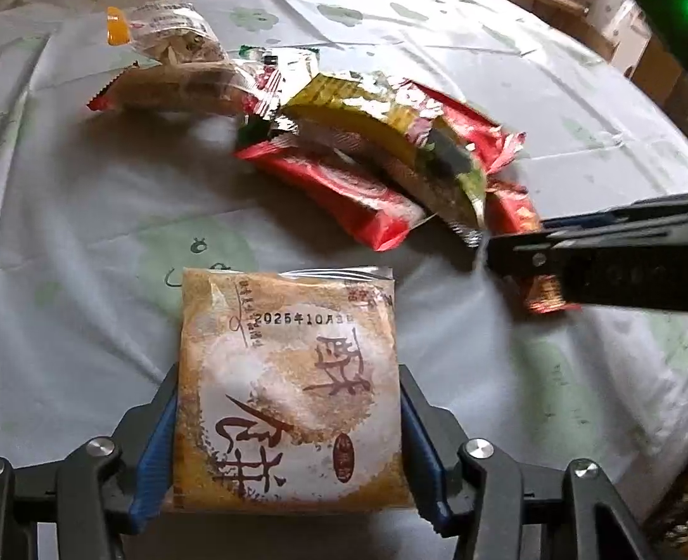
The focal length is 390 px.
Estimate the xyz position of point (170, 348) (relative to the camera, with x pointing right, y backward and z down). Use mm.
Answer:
(-61, -127, 25)

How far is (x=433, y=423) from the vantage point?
90 millimetres

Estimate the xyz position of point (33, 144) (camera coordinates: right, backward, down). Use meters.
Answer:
(-0.182, -0.166, -0.081)

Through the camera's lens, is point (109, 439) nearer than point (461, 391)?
Yes

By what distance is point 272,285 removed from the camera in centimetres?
11.6

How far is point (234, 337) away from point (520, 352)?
121 mm

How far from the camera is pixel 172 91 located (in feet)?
0.565

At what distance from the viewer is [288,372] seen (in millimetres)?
102

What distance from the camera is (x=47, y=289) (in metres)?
0.125

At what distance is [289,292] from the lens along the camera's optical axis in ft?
0.378

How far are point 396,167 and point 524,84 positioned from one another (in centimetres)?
26.6

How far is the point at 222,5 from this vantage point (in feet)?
1.030

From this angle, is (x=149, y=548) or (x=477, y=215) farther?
(x=477, y=215)

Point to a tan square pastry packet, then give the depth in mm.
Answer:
(288, 389), 100 mm

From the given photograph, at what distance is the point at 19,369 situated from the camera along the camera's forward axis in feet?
0.343

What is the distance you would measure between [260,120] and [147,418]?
15.0 centimetres

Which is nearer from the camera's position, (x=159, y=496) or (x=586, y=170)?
(x=159, y=496)

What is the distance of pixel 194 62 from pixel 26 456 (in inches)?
8.06
